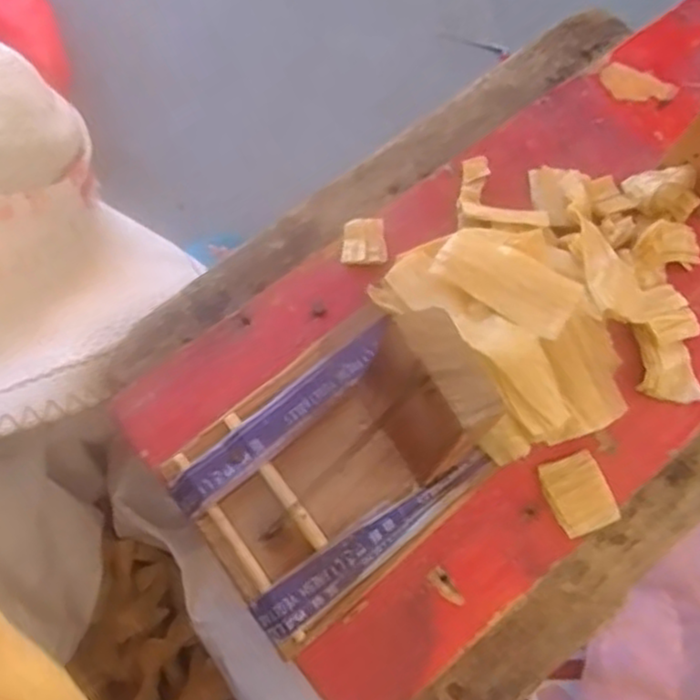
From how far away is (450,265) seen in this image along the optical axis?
29.2 cm

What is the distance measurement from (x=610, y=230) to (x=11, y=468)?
31.7 cm

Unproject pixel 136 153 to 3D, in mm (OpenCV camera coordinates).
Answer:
(-253, -232, 865)

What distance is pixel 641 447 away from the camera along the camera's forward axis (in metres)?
0.312

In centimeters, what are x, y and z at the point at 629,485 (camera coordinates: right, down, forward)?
(11.7, 5.7, 30.7)

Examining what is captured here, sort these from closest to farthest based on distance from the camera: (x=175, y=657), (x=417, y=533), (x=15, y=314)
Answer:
(x=417, y=533) → (x=15, y=314) → (x=175, y=657)

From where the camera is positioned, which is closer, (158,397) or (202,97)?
(158,397)

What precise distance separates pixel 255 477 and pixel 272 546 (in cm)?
2.7

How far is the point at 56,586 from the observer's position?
1.297ft

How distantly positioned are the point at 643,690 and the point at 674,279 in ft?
1.098

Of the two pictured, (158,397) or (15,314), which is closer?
(158,397)

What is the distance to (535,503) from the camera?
11.86 inches

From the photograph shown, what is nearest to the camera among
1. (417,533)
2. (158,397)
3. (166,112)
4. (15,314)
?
(417,533)

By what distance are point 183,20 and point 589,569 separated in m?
0.861

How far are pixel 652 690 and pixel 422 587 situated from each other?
1.088 feet

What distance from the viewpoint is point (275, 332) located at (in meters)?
0.324

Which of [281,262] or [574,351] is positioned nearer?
[574,351]

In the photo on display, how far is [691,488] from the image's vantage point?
31.8 cm

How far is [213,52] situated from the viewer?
0.932 meters

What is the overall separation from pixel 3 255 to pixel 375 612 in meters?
0.240

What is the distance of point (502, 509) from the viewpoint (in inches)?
11.78

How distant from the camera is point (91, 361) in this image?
0.336m

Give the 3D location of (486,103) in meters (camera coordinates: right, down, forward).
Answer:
(0.071, -0.129, 0.383)
